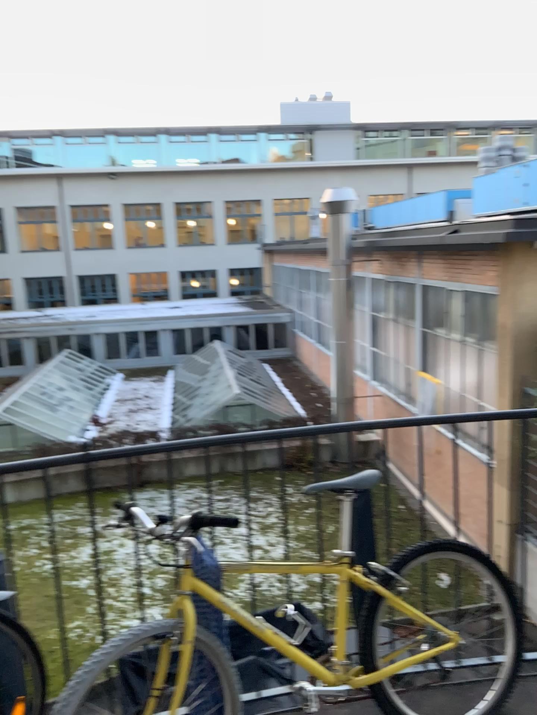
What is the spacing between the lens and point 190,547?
1792 millimetres

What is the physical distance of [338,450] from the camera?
2.11m

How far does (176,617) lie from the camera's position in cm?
176

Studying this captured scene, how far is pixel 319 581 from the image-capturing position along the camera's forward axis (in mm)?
1977

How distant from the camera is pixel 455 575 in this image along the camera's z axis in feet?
7.03

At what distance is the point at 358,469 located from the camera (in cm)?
211

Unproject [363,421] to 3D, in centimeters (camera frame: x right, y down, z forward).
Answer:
(34, 25, 211)

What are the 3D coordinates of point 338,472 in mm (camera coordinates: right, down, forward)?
(250, 430, 2100)

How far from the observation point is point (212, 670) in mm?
1894

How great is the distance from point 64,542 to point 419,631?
3.93ft

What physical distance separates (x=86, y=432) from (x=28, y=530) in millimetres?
347

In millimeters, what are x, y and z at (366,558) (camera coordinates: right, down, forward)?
(338, 713, 2039)

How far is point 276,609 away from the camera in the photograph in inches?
74.8

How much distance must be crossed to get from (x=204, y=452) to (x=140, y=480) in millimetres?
225

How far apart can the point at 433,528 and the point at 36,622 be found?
1.37 m

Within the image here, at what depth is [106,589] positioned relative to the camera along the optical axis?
197 centimetres

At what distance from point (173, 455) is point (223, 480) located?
196 mm
